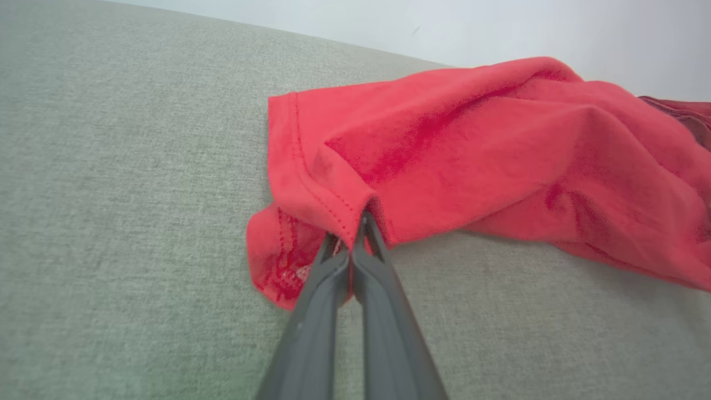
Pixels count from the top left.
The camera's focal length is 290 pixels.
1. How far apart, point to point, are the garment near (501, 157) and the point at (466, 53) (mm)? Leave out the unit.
507
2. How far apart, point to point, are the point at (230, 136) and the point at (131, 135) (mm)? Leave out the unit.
51
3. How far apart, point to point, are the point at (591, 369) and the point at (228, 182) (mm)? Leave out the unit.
205
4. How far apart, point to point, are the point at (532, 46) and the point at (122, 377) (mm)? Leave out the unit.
745
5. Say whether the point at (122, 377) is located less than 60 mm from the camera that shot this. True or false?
false
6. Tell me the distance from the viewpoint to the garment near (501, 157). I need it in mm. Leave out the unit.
155
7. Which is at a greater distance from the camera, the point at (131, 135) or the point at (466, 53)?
point at (466, 53)
